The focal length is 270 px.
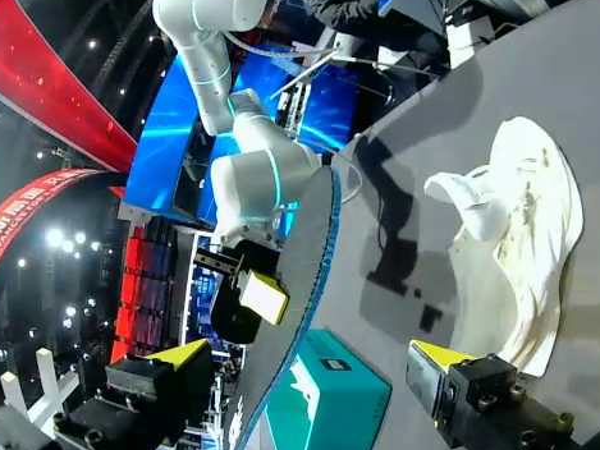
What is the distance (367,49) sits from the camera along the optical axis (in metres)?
1.562

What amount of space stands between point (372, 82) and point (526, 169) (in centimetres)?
272.9

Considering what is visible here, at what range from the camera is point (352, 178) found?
0.802 meters

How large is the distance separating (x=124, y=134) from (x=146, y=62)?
1741 mm

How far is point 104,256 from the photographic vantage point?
187.19 inches

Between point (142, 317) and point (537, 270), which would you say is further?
point (142, 317)

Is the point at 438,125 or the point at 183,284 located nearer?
the point at 438,125

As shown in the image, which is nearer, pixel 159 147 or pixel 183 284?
pixel 159 147

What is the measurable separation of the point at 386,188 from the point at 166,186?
2.197m

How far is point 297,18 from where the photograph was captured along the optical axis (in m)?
3.687

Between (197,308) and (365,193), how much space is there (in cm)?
577.9

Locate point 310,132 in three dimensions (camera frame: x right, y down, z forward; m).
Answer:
(0.087, -0.899, 2.519)

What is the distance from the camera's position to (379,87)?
2.390 m

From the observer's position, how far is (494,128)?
0.298 m

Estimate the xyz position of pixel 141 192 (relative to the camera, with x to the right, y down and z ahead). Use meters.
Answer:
(-1.465, -0.327, 2.185)

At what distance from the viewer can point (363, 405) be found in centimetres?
37.6

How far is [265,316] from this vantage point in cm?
17.2
